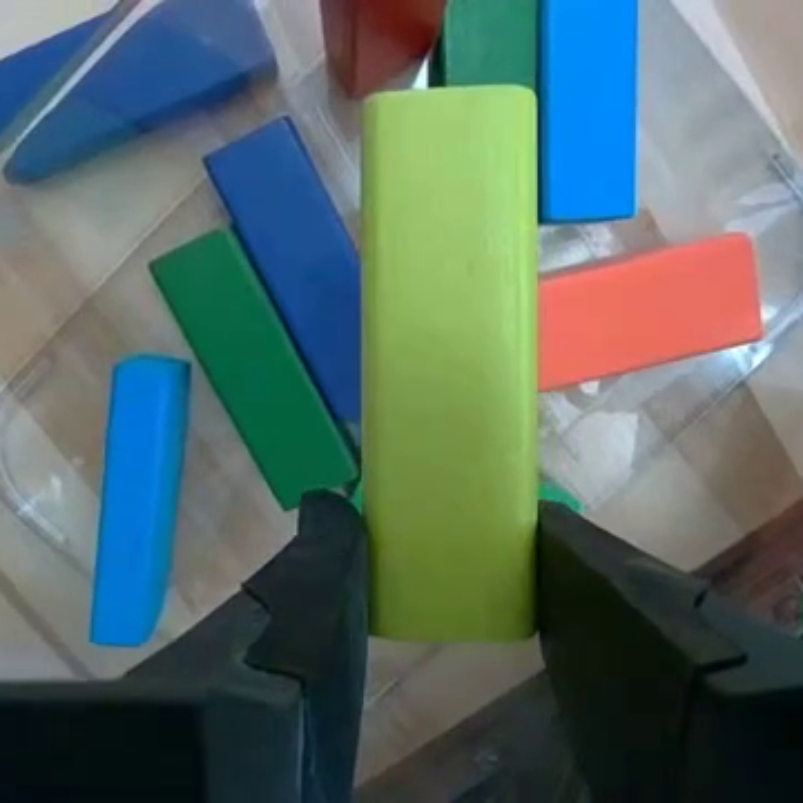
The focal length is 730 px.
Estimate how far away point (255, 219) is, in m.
0.181
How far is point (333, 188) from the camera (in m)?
0.198
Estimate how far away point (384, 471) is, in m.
0.097
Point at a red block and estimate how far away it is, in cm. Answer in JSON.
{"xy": [369, 63], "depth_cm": 17.4}
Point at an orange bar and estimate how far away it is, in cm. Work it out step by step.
Position in the image: (643, 311)
Opposite edges: (631, 256), (657, 362)
Apparent size = √((657 − 631)² + (362 − 256)²) = 109 px
Real size ≈ 3.0 cm
Depth = focal length × real size / apparent size = 730 × 3.0 / 109 = 20.1 cm
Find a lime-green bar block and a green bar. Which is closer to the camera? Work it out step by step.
Lime-green bar block: at (449, 137), depth ≈ 9.4 cm
Green bar: at (217, 297), depth ≈ 18.6 cm
Comparison: 9.4 < 18.6
Closer to the camera: lime-green bar block
